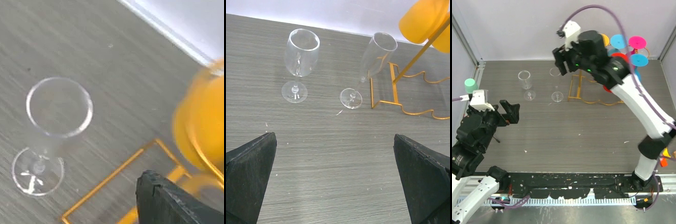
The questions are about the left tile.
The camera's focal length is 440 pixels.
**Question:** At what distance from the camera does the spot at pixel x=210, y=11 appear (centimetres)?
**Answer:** 62

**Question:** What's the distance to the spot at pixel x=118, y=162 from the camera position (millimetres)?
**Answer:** 579

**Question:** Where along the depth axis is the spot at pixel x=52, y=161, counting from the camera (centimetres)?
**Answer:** 56

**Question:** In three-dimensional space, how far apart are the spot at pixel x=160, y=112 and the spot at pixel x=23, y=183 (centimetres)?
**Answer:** 21

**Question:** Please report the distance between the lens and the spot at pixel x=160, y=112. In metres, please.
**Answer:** 0.62

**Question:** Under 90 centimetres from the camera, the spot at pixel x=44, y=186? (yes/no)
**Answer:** yes

